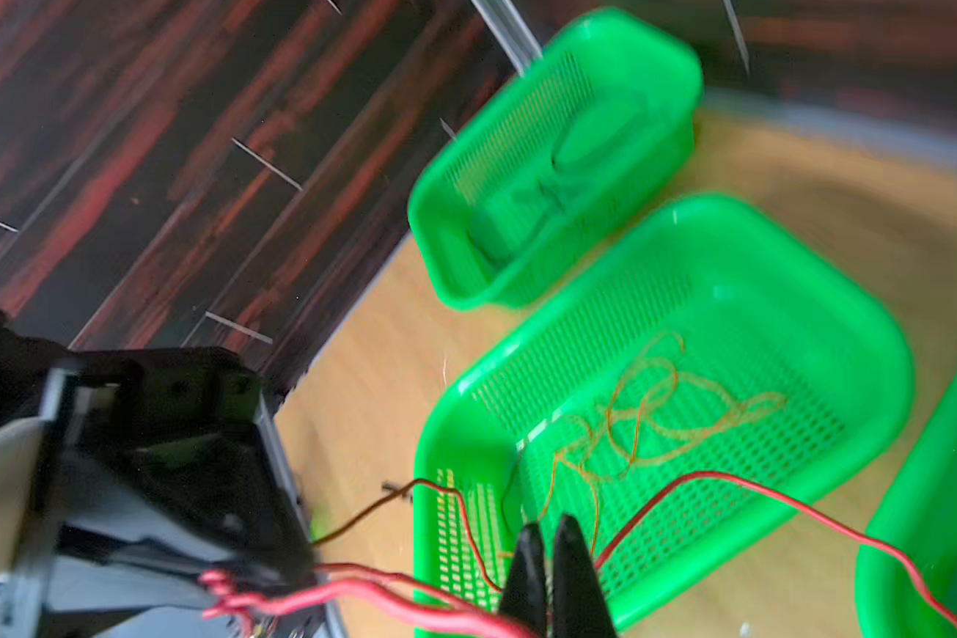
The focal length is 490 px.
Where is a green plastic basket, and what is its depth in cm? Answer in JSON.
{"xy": [577, 141], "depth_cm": 69.3}
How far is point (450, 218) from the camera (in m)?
0.689
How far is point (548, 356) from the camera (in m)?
0.488
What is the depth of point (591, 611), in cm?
7.2
